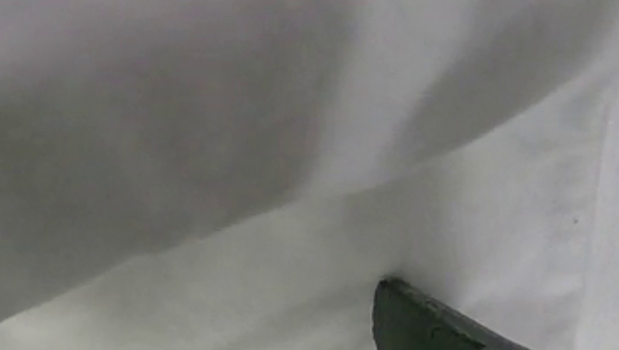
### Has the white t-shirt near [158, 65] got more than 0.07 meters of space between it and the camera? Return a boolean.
True

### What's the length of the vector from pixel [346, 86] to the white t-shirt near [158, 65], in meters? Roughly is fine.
Roughly 0.03 meters.

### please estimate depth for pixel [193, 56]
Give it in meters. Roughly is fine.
Roughly 0.13 meters.

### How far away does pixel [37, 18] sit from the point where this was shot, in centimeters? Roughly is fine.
12 centimeters, roughly.

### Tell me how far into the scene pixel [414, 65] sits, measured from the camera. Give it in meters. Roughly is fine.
About 0.14 meters from the camera.

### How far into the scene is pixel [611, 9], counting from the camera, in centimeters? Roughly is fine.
About 14 centimeters from the camera.

